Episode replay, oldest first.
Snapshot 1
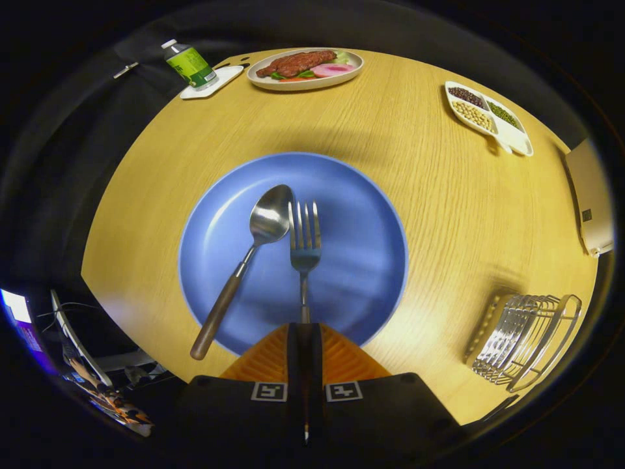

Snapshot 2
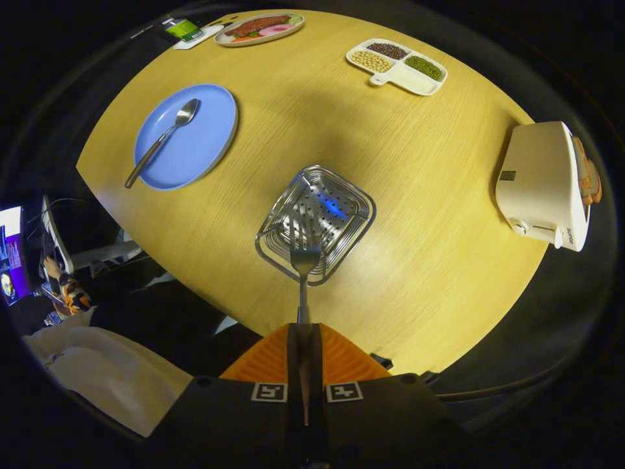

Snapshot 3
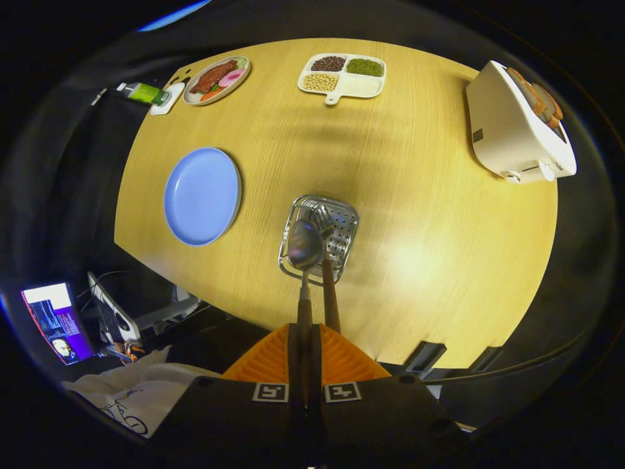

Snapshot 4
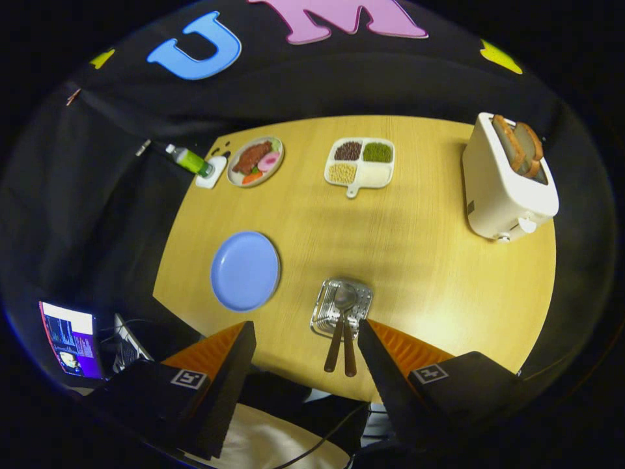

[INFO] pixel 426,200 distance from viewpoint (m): 0.37
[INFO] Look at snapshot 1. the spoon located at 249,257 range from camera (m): 0.19
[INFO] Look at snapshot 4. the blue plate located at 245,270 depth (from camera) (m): 0.48
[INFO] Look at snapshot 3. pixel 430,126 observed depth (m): 0.26
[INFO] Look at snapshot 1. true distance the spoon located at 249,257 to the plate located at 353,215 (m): 0.10
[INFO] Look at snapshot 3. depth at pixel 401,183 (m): 0.29
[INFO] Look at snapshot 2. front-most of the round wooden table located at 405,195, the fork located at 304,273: fork
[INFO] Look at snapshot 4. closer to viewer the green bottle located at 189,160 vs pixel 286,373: pixel 286,373
